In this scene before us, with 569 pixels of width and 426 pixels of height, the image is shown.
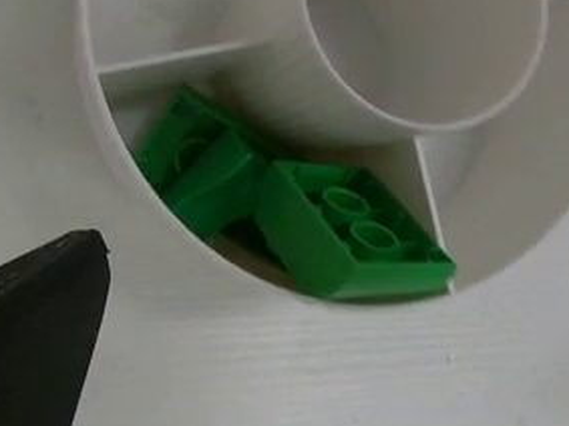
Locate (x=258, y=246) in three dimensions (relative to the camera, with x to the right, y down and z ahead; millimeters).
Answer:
(-7, 9, 224)

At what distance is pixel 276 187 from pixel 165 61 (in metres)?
0.05

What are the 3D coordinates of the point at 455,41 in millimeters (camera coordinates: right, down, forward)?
(48, -48, 213)

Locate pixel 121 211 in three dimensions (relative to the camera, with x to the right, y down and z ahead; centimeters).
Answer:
(-5.4, -0.1, 27.1)

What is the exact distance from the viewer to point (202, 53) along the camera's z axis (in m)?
0.18

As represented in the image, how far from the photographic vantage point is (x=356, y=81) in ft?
0.88

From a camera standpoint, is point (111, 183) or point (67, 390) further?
point (111, 183)

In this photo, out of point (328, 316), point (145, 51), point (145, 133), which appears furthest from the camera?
point (328, 316)

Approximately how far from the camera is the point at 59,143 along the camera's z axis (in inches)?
10.43

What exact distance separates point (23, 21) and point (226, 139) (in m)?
0.09

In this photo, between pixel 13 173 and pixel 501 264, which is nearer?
pixel 501 264

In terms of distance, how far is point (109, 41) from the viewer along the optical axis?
0.25 m

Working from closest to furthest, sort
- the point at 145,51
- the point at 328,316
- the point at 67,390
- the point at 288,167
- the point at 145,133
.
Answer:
the point at 67,390 → the point at 288,167 → the point at 145,133 → the point at 145,51 → the point at 328,316

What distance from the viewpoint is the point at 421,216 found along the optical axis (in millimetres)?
202

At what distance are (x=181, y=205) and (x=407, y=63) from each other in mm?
87

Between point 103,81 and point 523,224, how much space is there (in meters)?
0.12

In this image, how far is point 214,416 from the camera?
281 millimetres

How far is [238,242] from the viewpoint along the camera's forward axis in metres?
0.22

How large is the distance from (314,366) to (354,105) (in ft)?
0.47

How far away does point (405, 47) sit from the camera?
0.819 feet

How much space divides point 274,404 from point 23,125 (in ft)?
0.42

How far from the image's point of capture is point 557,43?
0.24m

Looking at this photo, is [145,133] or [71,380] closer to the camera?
[71,380]
